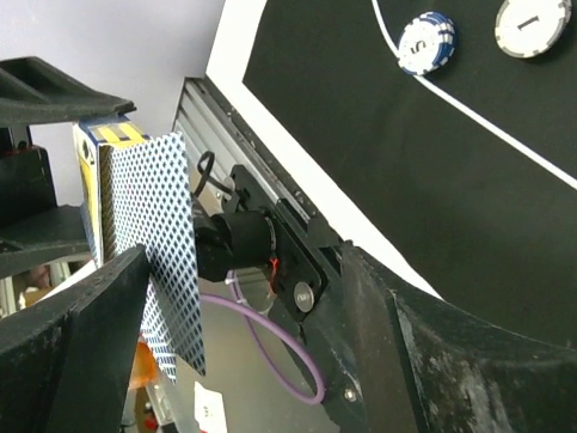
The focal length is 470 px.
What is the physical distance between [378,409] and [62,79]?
0.718 ft

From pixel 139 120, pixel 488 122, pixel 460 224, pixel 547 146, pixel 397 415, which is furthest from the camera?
pixel 139 120

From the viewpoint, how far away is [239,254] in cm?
48.7

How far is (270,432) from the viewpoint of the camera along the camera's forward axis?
566 mm

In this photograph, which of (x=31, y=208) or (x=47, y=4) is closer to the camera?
(x=31, y=208)

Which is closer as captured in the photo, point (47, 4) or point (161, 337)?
point (161, 337)

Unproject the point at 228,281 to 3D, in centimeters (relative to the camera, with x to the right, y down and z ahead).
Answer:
(-7.8, 8.3, 60.8)

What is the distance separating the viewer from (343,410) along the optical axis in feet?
1.498

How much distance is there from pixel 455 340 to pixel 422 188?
0.300 meters

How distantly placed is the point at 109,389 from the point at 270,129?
0.433 meters

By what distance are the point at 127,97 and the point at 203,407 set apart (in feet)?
1.555

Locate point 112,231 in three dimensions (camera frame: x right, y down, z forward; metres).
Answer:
(-0.071, 0.006, 0.186)

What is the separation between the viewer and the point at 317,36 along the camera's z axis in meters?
0.446

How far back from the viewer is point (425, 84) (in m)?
0.354

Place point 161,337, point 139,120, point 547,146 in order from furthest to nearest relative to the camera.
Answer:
point 139,120 > point 547,146 > point 161,337

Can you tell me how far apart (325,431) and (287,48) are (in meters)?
0.393

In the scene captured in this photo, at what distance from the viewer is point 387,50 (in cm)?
37.9

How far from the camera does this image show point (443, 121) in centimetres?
34.4

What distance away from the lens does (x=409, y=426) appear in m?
0.086

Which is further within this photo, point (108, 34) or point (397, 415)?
point (108, 34)

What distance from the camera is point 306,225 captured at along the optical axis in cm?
49.0

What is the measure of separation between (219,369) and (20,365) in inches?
24.59

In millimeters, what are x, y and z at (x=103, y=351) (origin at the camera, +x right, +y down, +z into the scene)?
(-42, 31, 106)
